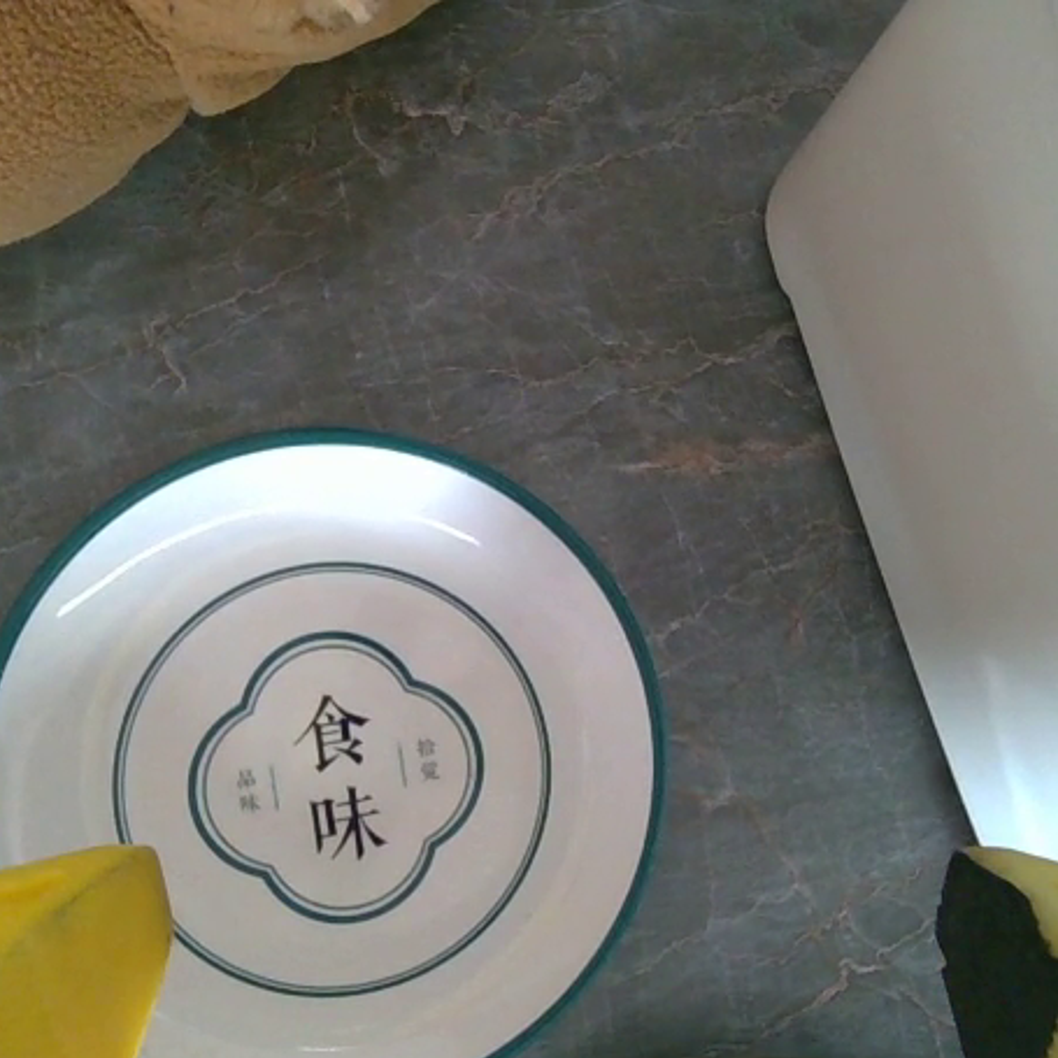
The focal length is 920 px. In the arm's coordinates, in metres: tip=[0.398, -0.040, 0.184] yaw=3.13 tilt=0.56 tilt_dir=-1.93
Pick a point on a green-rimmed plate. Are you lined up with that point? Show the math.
Green-rimmed plate: pixel (315, 768)
Spot straight below the gripper: (425, 728)
Offset right in the picture ≈ -0.030 m
Offset up in the picture ≈ -0.010 m
Picture right, in the arm's axes = (cos(yaw), sin(yaw)) = (cos(3.13), sin(3.13)) = (-1.000, 0.012)
Picture up, in the arm's axes = (-sin(yaw), cos(yaw)) = (-0.012, -1.000)
Move = offset right * picture right + offset up * picture up = -0.030 * (-1.000, 0.012) + (-0.010) * (-0.012, -1.000) = (0.030, 0.010) m
Target = tip + move = (0.398, -0.040) + (0.030, 0.010) = (0.428, -0.030) m
Distance to move = sqrt(0.030^2 + 0.010^2) = 0.032 m
Lined up (within 0.02 m)? 0.032 >= 0.02, so no
